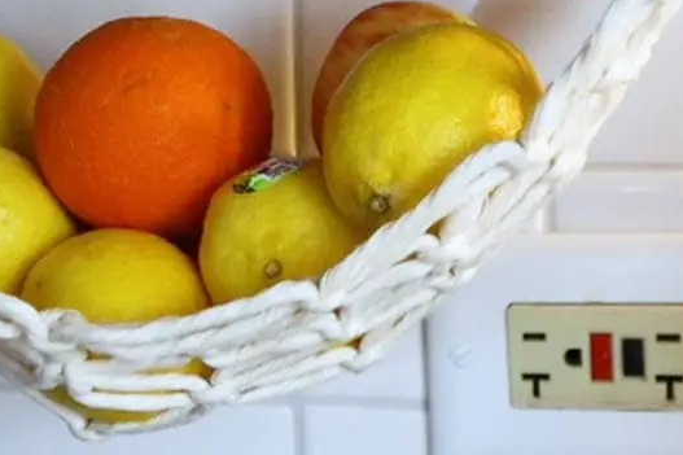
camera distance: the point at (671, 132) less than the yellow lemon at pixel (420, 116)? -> Nope.
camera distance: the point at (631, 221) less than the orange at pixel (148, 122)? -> Nope.
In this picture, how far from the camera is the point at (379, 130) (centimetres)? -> I'd estimate 71.0 centimetres.
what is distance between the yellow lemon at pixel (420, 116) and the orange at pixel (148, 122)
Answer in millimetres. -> Looks like 98 millimetres.
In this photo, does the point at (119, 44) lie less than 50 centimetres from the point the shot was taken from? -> Nope.
